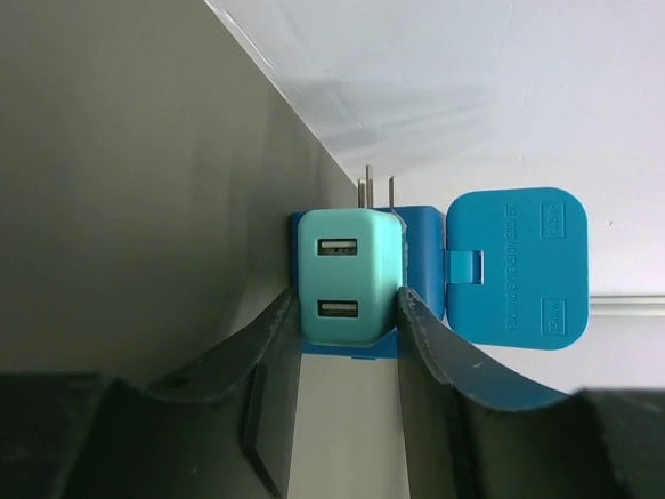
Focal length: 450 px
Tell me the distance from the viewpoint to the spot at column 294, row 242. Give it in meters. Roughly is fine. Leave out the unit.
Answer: 0.18
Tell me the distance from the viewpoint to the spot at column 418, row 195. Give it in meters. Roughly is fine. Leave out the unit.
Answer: 0.29
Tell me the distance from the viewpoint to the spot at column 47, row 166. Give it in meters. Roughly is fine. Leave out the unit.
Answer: 0.08
